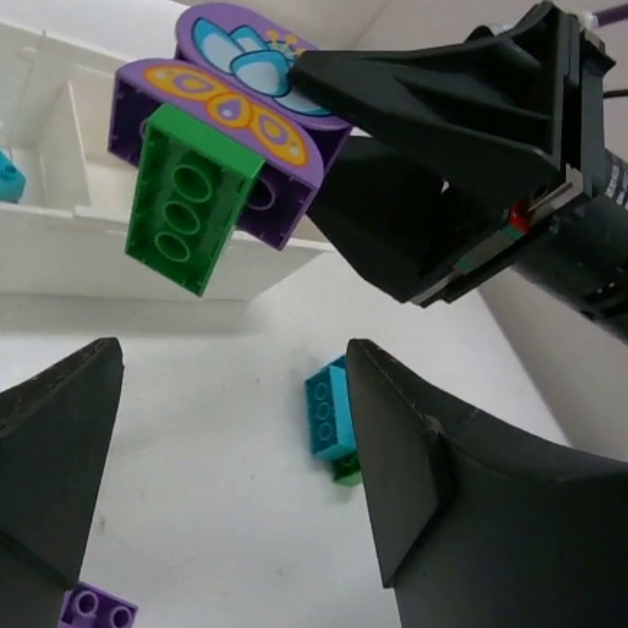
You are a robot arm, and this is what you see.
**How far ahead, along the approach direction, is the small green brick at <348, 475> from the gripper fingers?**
7.0 centimeters

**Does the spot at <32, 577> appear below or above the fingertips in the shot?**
Below

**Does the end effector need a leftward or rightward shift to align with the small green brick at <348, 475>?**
Right

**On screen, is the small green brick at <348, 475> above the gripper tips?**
No

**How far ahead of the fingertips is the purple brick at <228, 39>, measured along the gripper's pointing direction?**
8.5 centimeters

